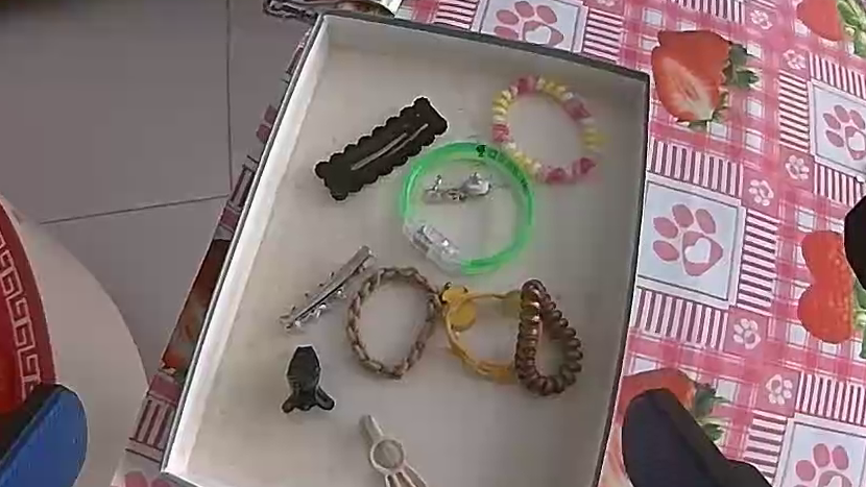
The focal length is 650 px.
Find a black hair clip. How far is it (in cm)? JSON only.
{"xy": [399, 139], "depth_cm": 38.3}
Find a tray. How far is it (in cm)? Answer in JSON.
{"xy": [509, 464], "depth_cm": 31.1}
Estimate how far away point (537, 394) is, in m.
0.323
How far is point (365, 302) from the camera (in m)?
0.351
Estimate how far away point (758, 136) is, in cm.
37.3
